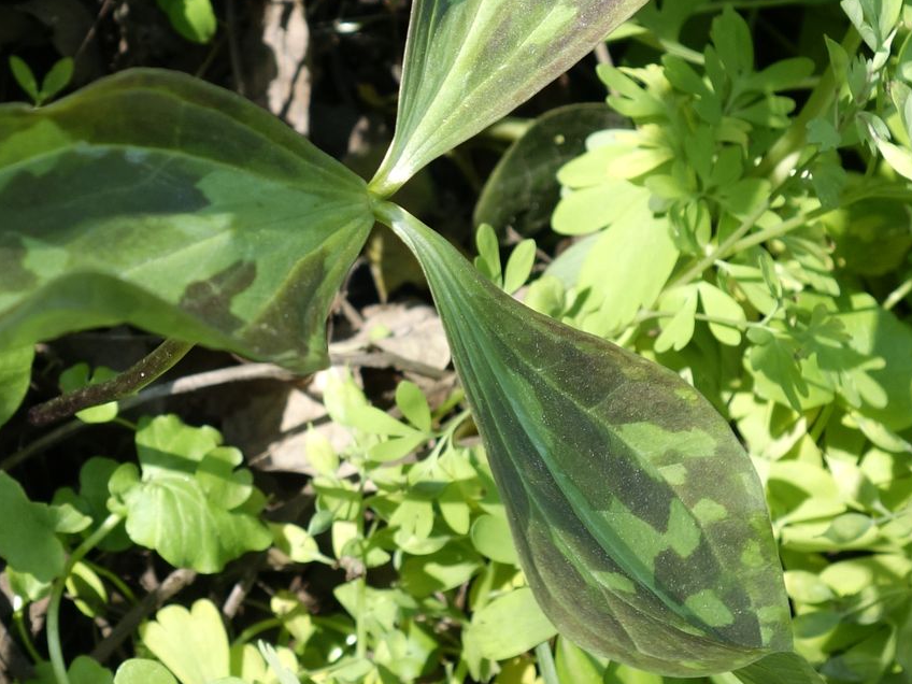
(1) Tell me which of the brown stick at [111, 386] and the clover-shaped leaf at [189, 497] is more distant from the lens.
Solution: the clover-shaped leaf
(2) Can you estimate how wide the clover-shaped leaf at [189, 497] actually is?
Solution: 1.2 inches
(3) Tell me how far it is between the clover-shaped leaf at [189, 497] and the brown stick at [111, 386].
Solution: 3.0 inches
